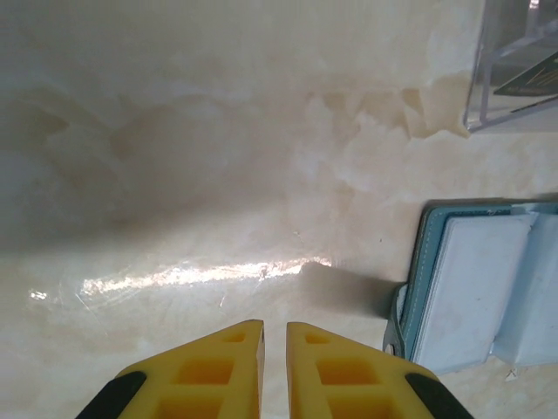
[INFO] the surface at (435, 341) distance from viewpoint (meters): 0.183
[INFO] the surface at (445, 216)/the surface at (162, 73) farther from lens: surface at (445, 216)
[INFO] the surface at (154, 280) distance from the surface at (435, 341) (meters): 0.150
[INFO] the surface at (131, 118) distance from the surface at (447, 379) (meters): 0.233
